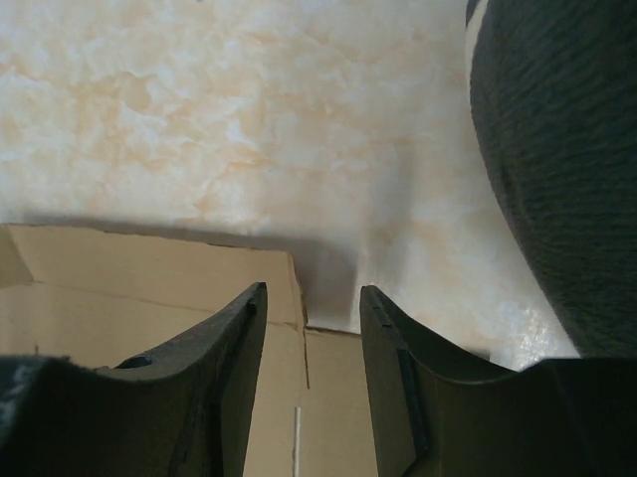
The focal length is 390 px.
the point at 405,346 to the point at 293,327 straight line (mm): 191
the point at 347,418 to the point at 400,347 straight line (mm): 206
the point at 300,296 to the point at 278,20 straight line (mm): 178
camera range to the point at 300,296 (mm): 262
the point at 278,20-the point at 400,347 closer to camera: point at 400,347
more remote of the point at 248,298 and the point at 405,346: point at 248,298
